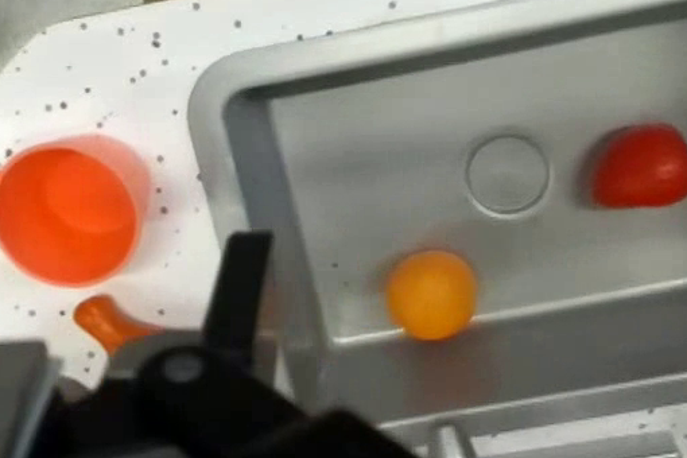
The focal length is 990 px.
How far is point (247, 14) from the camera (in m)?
0.383
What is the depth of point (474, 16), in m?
0.362
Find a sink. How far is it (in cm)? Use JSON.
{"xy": [515, 22], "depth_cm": 36.3}
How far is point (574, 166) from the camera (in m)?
0.449
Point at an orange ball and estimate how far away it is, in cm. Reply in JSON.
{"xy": [431, 294], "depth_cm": 43.9}
